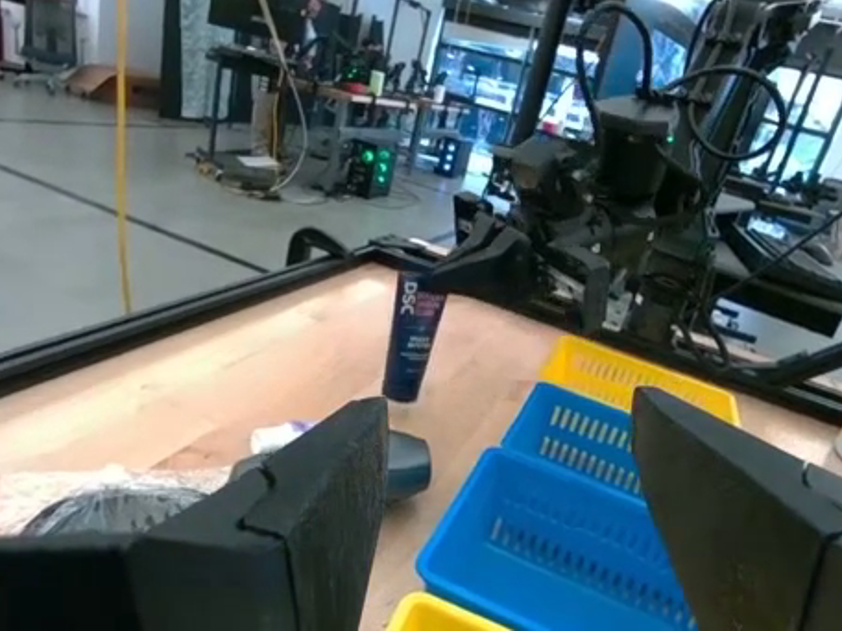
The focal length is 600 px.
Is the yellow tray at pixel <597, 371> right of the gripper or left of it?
right
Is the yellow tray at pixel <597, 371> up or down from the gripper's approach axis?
down
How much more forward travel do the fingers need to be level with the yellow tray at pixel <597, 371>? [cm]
38.4 cm
